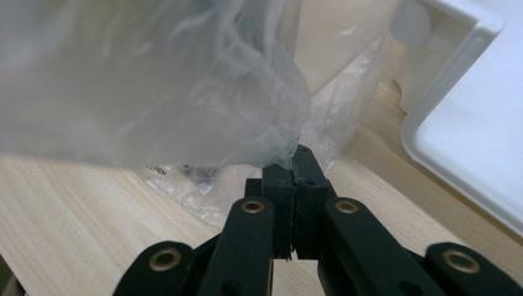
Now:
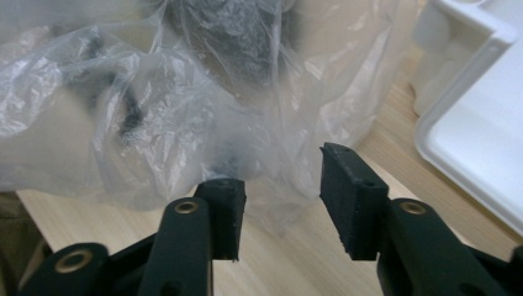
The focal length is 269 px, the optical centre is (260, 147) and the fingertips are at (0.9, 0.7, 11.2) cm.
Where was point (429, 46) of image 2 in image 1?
[410, 39]
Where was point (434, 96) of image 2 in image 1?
[421, 92]
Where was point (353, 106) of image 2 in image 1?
[339, 114]
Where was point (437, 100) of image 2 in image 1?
[423, 98]
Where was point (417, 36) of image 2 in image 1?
[396, 30]
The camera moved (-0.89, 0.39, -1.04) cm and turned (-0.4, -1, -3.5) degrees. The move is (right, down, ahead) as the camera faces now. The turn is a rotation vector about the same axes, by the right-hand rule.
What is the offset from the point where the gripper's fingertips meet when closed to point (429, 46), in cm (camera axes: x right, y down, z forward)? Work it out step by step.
In image 1: (410, 39)
Lens distortion: small
Without the rotation = (410, 39) rotated by (0.4, 1, 3.5) degrees = (423, 45)
Parallax in x = 423 - 429 = -6 px, too small to triangulate
Depth ≈ 11.8 cm
Right of the camera = (x - centre x) * depth / focal length = (429 - 260) * 11.8 / 269 = 7.4 cm
Down from the camera = (y - centre y) * depth / focal length = (46 - 147) * 11.8 / 269 = -4.4 cm
From the fingertips = (right, down, depth) - fingertips = (7.4, -4.4, 11.8) - (0.9, 0.7, 11.2) = (6.5, -5.1, 0.6) cm
Between the fingers? no
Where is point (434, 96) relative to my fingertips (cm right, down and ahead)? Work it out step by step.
In image 1: (421, 92)
Lens distortion: small
Without the rotation = (421, 92) rotated by (0.4, 1, 3.5) degrees = (431, 100)
Parallax in y = 100 - 96 = 4 px, too small to triangulate
Depth ≈ 13.9 cm
Right of the camera = (x - centre x) * depth / focal length = (434 - 260) * 13.9 / 269 = 9.0 cm
Down from the camera = (y - centre y) * depth / focal length = (96 - 147) * 13.9 / 269 = -2.6 cm
From the fingertips = (right, down, depth) - fingertips = (9.0, -2.6, 13.9) - (0.9, 0.7, 11.2) = (8.1, -3.3, 2.7) cm
Between the fingers? no
